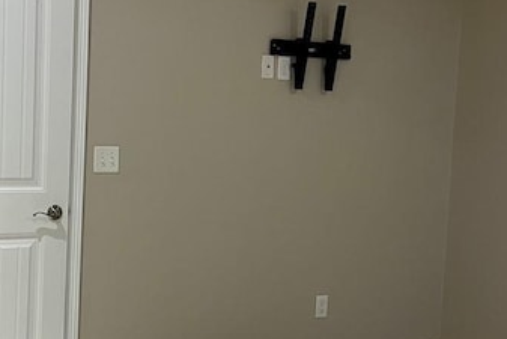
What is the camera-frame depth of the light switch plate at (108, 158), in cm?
331.9
